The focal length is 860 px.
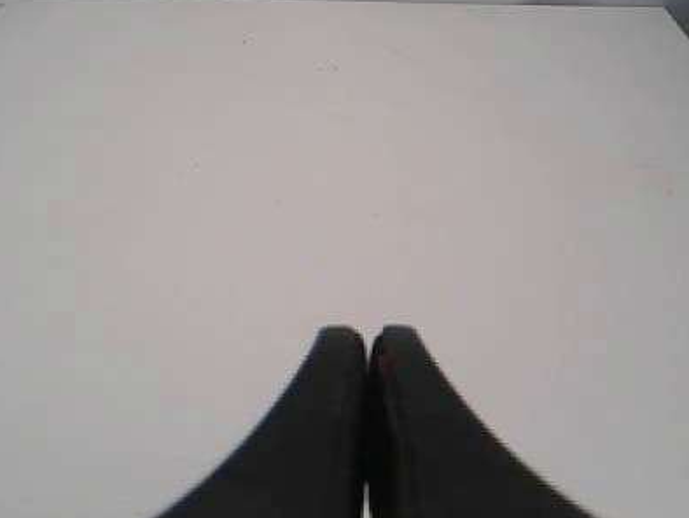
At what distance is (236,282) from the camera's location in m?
0.42

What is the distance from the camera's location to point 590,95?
59.4cm

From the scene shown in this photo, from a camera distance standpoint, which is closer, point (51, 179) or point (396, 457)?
point (396, 457)

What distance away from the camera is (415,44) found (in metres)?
0.65

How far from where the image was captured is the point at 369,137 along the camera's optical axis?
537 millimetres

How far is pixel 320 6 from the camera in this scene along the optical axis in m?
0.71

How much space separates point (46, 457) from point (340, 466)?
28.3cm

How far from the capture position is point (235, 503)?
7.4 cm

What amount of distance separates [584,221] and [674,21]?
0.33 m

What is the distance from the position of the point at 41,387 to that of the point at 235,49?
34.3cm

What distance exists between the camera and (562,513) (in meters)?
0.07

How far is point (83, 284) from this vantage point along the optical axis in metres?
0.41

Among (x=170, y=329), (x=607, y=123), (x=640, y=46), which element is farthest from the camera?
(x=640, y=46)

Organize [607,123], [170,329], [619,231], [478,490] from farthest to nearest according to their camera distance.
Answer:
[607,123], [619,231], [170,329], [478,490]

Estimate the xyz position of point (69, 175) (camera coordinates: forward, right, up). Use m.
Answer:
(0.490, -0.156, 0.047)

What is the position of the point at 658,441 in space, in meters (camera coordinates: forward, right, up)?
(0.351, 0.125, -0.072)

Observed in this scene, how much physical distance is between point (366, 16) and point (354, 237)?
12.01 inches

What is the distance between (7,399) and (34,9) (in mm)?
422

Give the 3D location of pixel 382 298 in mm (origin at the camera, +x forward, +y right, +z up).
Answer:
(415, 18, -19)

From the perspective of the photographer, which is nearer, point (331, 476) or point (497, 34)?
point (331, 476)

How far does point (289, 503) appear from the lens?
74 millimetres

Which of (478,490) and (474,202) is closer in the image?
(478,490)
